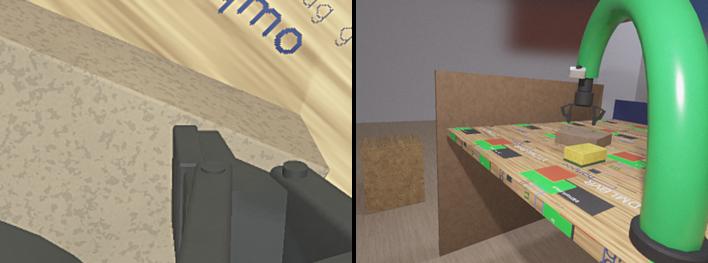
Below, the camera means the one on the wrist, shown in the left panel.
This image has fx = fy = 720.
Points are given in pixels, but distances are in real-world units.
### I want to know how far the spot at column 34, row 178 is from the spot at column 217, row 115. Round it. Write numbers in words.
five centimetres

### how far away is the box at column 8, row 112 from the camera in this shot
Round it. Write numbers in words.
nineteen centimetres

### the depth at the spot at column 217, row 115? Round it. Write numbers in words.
twenty centimetres

